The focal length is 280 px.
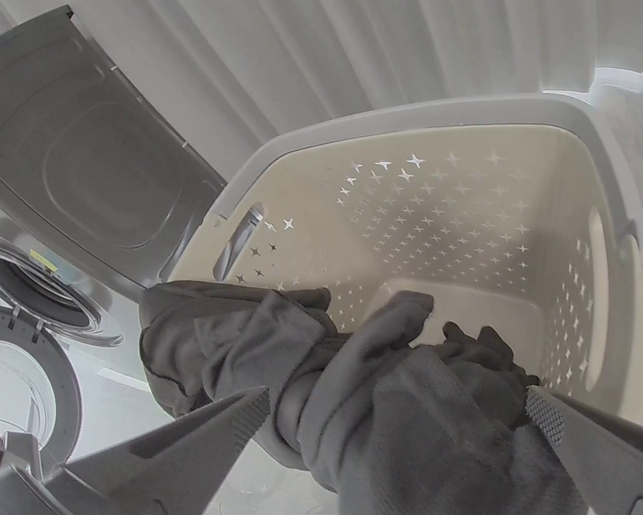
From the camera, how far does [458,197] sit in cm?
27.2

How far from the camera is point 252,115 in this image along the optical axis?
2.203 feet

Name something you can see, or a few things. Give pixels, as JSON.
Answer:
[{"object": "door", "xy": [0, 376]}]

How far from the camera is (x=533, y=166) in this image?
7.21 inches

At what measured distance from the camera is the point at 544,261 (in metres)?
0.259

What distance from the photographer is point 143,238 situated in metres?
0.502

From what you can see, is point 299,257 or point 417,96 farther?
point 417,96

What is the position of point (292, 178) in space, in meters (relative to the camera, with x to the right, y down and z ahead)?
(-0.041, -0.106, 0.375)

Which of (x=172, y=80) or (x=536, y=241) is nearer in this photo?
(x=536, y=241)

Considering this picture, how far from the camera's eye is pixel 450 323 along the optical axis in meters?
0.424

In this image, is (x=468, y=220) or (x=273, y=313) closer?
(x=273, y=313)

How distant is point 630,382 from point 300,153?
366mm

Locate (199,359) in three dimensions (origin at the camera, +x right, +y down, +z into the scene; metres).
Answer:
(-0.096, 0.077, 0.209)

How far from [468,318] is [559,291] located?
0.637ft

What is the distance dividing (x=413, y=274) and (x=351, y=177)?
0.793 feet

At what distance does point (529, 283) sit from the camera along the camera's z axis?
32.4cm

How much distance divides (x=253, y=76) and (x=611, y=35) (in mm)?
958

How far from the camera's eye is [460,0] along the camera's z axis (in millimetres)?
407
